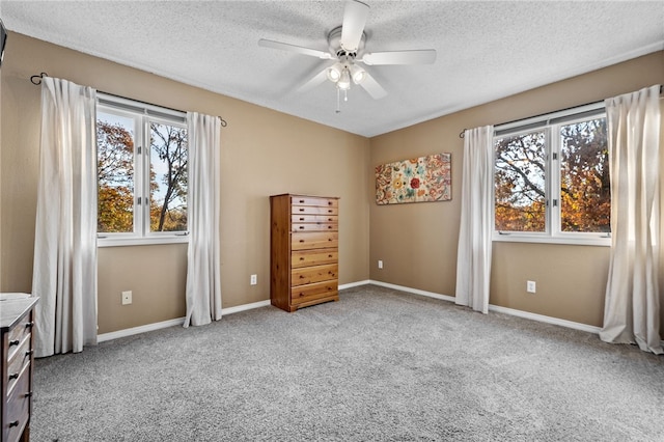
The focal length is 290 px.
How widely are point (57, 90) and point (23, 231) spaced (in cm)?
116

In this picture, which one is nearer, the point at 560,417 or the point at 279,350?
the point at 560,417

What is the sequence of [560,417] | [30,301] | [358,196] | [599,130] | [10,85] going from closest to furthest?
1. [30,301]
2. [560,417]
3. [10,85]
4. [599,130]
5. [358,196]

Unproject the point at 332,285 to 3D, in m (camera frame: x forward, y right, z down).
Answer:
(3.91, 0.01, 0.87)

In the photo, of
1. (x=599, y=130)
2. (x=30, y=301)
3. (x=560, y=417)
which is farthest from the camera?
(x=599, y=130)

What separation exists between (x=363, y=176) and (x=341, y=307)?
2328 millimetres

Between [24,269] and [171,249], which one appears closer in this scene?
[24,269]

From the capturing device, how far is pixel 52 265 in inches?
89.8

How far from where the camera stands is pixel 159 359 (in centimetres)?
227

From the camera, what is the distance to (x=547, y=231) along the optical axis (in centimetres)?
313

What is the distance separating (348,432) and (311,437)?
0.62 feet

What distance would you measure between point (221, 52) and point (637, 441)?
3738 mm

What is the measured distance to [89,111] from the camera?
249 centimetres

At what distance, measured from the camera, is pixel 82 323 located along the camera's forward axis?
2.38 meters

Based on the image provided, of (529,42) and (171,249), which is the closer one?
(529,42)

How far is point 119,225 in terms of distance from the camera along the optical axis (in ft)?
9.09

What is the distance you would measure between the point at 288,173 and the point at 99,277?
92.4 inches

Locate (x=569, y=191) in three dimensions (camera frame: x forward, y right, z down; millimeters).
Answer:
(3014, 2444, -305)

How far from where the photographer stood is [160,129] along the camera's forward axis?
9.95 feet

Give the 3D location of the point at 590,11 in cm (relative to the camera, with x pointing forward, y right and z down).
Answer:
(203, 180, -145)

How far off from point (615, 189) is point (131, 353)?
173 inches

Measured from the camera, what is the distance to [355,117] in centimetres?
417

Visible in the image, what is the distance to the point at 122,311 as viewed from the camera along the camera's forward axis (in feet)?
8.95
